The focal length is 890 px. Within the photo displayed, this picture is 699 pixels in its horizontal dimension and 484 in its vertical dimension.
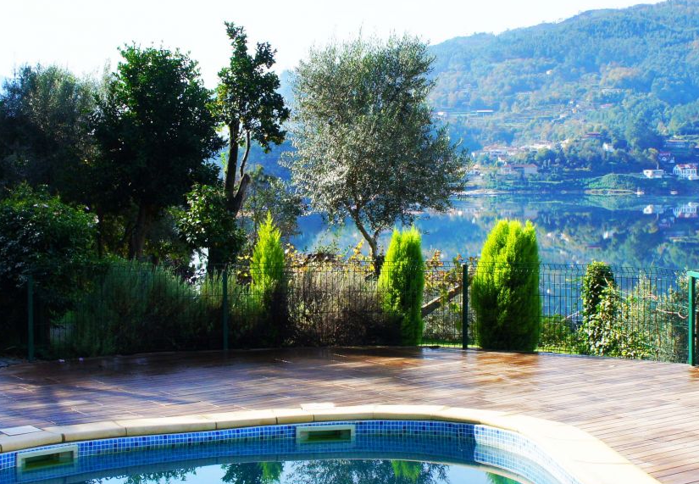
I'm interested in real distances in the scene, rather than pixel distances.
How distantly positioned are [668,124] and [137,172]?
4011 centimetres

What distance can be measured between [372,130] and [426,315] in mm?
5575

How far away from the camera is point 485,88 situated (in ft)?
195

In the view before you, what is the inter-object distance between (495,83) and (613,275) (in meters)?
48.0

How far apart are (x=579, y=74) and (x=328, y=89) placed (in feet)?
144

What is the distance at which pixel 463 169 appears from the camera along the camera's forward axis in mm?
20599

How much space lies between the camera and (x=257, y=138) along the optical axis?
22471mm

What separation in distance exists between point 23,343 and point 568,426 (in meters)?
6.88

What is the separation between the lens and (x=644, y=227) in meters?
37.6

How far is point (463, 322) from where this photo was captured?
11410 millimetres

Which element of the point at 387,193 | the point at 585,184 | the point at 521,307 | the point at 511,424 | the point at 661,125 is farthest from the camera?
the point at 661,125

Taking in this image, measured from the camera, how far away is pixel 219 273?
11837 millimetres

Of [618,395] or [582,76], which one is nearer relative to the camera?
[618,395]

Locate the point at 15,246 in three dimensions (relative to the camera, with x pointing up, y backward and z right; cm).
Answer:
(-5, -1090, -393)

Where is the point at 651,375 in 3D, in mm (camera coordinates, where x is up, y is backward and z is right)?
(-1379, -9027, 3127)

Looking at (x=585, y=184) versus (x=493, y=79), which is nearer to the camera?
(x=585, y=184)

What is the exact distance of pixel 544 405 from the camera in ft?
25.7

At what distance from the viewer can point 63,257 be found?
10.9m

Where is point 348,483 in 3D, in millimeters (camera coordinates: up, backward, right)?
(-1848, -6886, -2)

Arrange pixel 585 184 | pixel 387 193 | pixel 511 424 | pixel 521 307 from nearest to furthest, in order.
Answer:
pixel 511 424 < pixel 521 307 < pixel 387 193 < pixel 585 184

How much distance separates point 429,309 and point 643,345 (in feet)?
18.5

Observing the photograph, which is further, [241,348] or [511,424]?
[241,348]

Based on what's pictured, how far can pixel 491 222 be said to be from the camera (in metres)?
35.0
